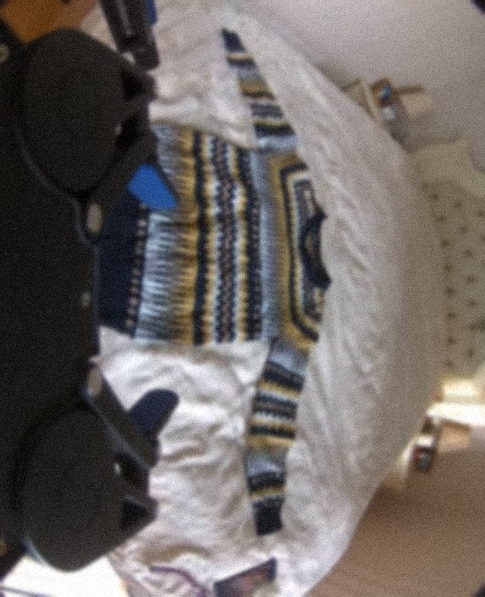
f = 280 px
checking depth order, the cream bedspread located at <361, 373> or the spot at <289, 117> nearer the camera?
The spot at <289, 117>, I think.
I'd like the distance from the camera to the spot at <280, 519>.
It's 45.0 cm away.
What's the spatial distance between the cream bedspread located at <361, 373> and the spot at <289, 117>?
About 77.6 cm apart.
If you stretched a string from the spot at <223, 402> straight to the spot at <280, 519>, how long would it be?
My estimate is 31.1 cm.
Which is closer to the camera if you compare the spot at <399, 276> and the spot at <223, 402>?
It's the spot at <223, 402>.
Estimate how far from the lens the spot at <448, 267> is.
Somewhere near 141.7 cm.
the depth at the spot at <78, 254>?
The camera is 5.2 cm from the spot at <78, 254>.
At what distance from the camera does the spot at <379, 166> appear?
Somewhere near 103.1 cm.
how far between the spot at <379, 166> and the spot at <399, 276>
Around 50.5 cm, point to point.
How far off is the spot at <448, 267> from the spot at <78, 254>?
It's about 195.3 cm.
